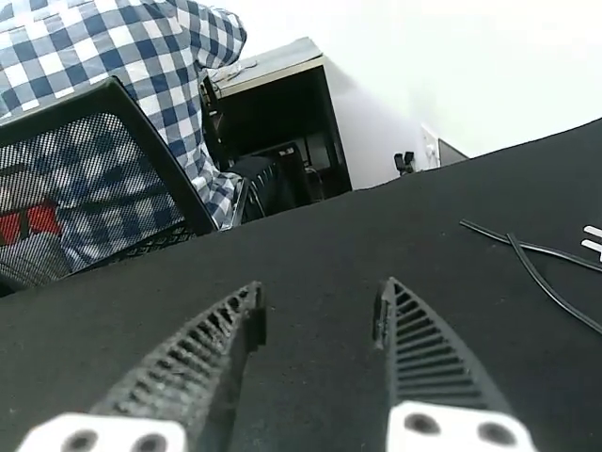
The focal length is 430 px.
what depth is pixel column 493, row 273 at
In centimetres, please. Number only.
28.8
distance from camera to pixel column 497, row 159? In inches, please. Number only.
15.6
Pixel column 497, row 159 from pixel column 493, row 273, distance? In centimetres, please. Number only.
15.2
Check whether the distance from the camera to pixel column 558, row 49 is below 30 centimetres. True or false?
False
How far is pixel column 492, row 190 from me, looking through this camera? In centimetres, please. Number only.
36.0
